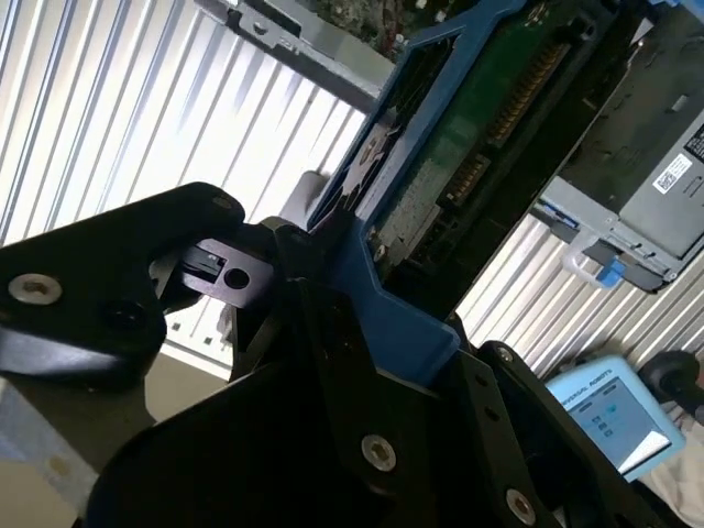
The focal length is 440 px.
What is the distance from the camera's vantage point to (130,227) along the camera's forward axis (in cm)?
8.8

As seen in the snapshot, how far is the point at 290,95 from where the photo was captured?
0.418 metres

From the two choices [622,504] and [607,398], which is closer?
[622,504]

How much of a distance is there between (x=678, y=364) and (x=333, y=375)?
0.634 meters

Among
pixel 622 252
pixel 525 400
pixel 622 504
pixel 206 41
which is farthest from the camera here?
pixel 206 41

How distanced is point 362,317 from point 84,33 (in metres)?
0.436

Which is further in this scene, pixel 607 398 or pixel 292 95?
pixel 607 398

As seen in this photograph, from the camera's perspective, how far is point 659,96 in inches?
12.78

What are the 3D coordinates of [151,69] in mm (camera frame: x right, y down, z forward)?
(-187, -180, 405)

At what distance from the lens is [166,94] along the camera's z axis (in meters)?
0.414

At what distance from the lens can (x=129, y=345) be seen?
6.6cm

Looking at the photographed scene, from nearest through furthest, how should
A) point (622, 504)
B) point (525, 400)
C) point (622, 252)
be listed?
point (622, 504) → point (525, 400) → point (622, 252)

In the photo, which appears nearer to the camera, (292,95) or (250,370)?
(250,370)

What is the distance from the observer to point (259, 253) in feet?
0.363

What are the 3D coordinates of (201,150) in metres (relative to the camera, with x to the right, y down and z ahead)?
(-0.149, -0.112, 0.437)

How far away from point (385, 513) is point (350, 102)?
0.367 m

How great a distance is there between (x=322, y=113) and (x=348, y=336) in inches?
14.75

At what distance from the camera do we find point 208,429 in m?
0.066

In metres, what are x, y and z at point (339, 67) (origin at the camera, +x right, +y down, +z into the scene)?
(-0.007, -0.118, 0.264)

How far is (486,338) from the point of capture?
0.528 metres

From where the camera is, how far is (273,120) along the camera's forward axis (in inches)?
16.80

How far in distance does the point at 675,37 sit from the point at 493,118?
350mm

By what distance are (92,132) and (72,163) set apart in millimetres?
42
